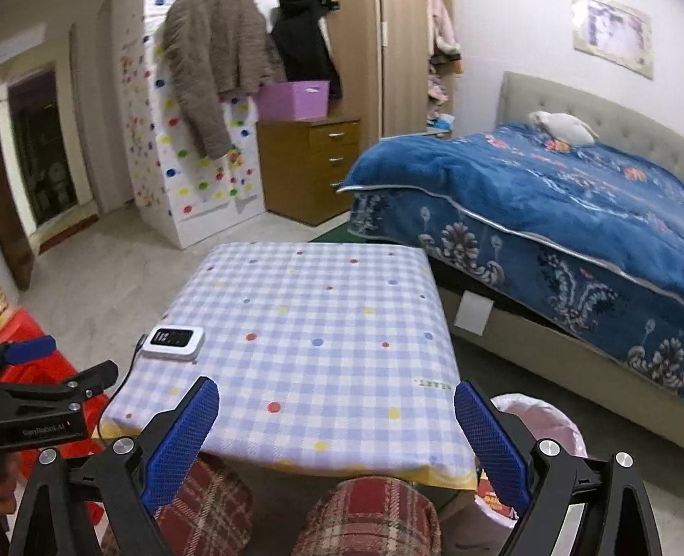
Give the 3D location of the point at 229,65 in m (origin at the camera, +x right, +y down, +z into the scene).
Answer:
(-0.553, -1.079, 1.207)

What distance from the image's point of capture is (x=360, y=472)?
10.77 inches

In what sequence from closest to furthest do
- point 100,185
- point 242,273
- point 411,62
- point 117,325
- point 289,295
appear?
point 289,295 < point 242,273 < point 117,325 < point 411,62 < point 100,185

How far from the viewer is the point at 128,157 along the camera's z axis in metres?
1.644

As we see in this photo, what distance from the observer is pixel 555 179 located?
0.685m

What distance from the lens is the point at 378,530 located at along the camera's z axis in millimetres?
201

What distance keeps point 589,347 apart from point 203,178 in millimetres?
1800

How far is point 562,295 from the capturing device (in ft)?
1.754

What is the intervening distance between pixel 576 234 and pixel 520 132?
1709 millimetres

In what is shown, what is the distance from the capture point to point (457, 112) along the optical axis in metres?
2.298

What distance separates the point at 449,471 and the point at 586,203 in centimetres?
70.0

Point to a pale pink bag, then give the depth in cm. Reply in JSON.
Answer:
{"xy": [537, 418], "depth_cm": 47.1}

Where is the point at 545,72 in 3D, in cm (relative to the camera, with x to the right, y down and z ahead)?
(159.4, -165.2, 161.8)

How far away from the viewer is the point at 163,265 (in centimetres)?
146.0

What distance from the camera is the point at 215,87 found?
1.200m

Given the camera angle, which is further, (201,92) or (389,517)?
(201,92)

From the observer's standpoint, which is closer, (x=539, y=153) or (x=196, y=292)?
(x=196, y=292)

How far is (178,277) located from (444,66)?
2.495m
